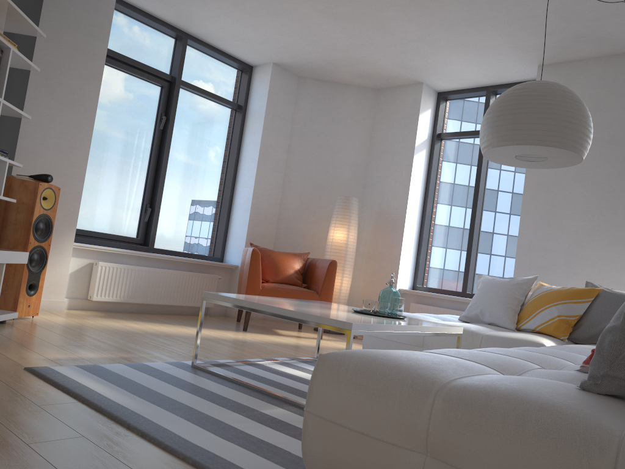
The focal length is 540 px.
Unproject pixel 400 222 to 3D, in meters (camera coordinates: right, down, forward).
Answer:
(1.01, -0.14, 6.21)

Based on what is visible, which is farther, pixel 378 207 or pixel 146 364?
pixel 378 207

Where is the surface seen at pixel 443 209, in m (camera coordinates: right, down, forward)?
(1.55, -0.29, 6.40)

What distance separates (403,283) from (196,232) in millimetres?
2453

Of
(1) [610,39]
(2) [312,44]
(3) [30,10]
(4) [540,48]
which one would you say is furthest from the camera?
(2) [312,44]

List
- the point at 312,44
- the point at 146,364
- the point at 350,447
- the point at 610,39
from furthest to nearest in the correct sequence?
1. the point at 312,44
2. the point at 610,39
3. the point at 146,364
4. the point at 350,447

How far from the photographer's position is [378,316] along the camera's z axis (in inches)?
121

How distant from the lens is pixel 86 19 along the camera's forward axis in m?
4.68

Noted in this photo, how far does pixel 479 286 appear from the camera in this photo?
4368mm

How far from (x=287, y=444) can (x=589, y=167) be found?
4216 millimetres

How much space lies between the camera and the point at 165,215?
19.4 ft

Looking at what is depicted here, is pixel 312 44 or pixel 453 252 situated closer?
pixel 312 44

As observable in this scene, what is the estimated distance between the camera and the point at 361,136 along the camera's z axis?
263 inches

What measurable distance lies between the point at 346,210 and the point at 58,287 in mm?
3028

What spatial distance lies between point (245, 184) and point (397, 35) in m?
2.38

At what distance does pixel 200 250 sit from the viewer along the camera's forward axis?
6.29 m

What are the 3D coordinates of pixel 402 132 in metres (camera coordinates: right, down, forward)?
(1.06, -1.20, 6.38)

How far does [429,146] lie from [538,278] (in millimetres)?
2129

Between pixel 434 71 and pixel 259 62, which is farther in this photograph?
pixel 259 62

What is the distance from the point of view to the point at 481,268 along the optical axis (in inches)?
236

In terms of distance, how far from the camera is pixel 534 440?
118cm

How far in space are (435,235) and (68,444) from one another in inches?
207

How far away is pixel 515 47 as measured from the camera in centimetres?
509
